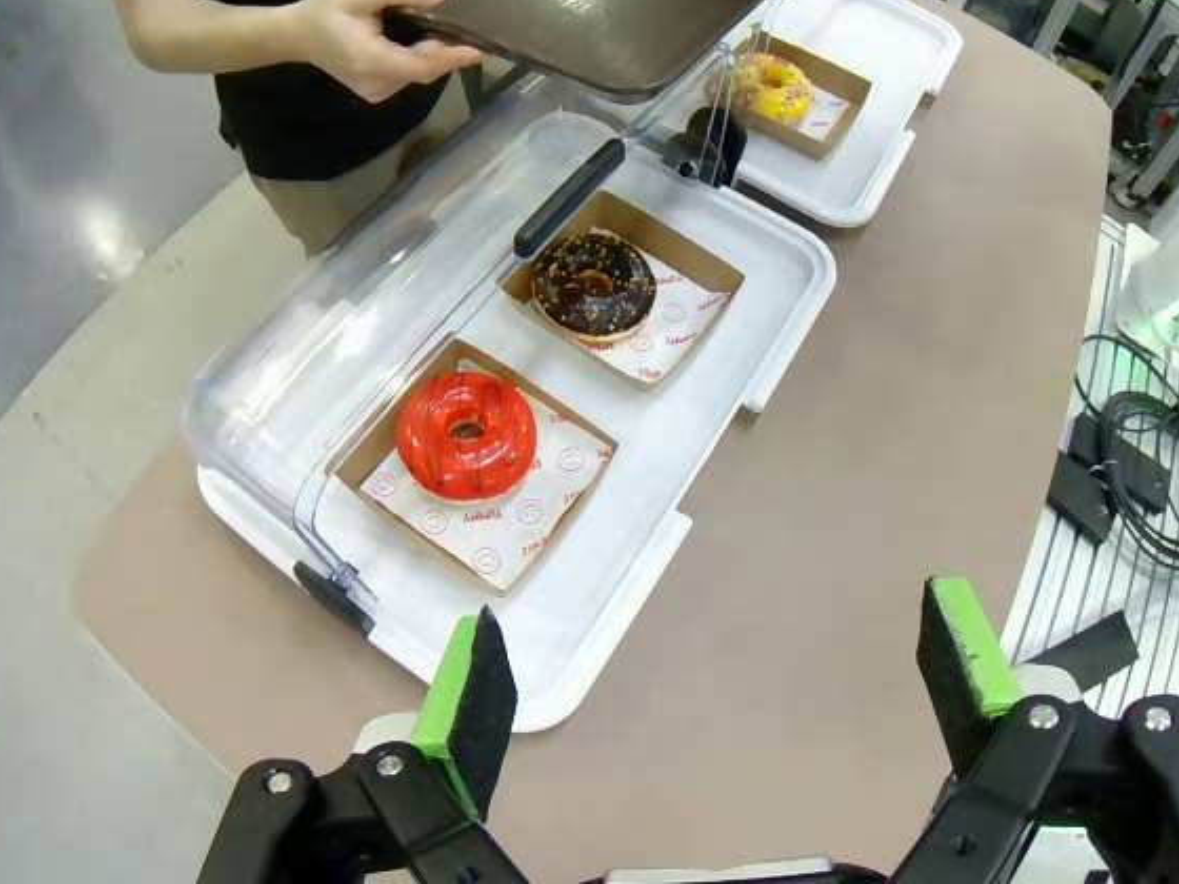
I want to know how far the red donut at 466,426 is from the camera.
Options: 264 mm | 496 mm
Answer: 496 mm
Checking: how far is the white paper liner at 493,537 from my camera right now?
Options: 1039 mm | 484 mm | 1523 mm | 709 mm
Answer: 484 mm
Hey, how wide's the red donut at 466,426?
Options: 53 mm | 91 mm | 270 mm | 157 mm
Answer: 91 mm
Estimate the distance that separates the white paper liner at 493,537 and the red donut at 466,426.
Options: 39 mm | 76 mm
Answer: 76 mm
